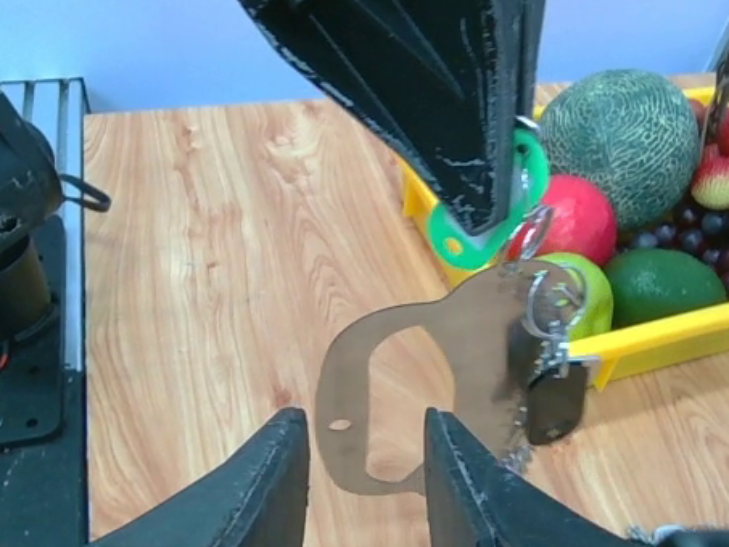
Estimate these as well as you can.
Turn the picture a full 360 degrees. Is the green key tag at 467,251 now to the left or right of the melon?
Left.

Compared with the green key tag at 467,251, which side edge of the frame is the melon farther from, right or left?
Left.

